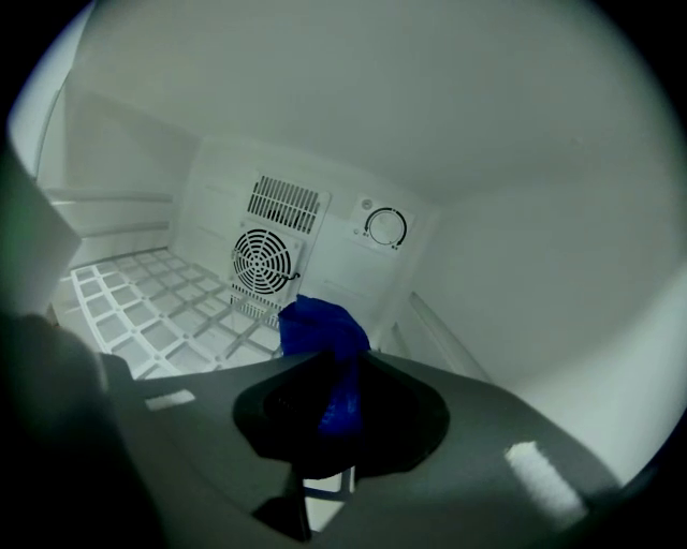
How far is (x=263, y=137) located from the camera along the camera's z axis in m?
0.14

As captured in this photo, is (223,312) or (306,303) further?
(223,312)

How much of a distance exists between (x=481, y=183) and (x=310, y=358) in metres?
0.15

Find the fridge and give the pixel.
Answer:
(516,280)

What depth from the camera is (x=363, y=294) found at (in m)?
0.19

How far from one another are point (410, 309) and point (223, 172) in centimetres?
28.4

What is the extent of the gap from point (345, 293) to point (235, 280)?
0.15 meters

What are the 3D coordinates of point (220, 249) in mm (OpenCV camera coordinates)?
(-172, -29, 188)

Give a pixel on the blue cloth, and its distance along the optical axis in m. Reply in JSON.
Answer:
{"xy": [319, 326], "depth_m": 0.117}

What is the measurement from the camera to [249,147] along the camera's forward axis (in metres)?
0.16

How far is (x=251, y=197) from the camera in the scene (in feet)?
0.57

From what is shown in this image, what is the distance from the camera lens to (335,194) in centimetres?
16.8

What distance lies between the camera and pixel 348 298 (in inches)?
7.58

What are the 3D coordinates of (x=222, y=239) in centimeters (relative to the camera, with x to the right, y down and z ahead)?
(-16.6, -4.2, 18.5)

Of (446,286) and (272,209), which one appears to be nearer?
(446,286)

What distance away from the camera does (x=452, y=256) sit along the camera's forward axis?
121 millimetres

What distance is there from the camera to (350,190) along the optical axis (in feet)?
0.54

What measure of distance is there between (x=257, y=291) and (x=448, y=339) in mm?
211

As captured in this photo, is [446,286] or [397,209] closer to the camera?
[446,286]
